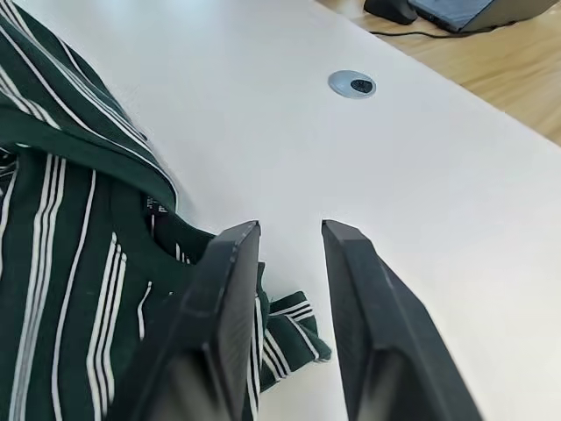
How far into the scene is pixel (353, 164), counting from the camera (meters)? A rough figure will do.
0.26 m
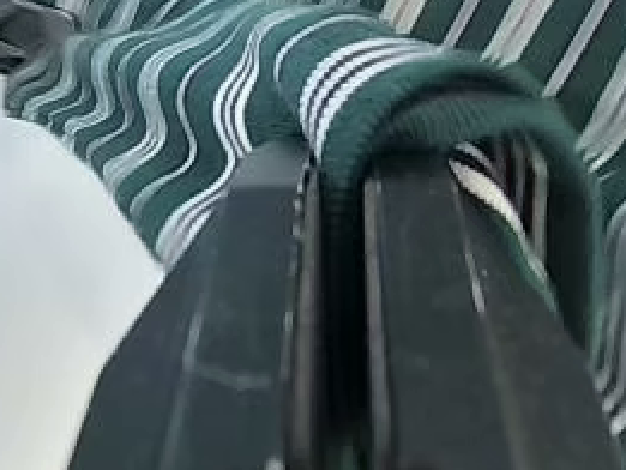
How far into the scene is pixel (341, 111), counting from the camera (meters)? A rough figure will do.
0.08 m
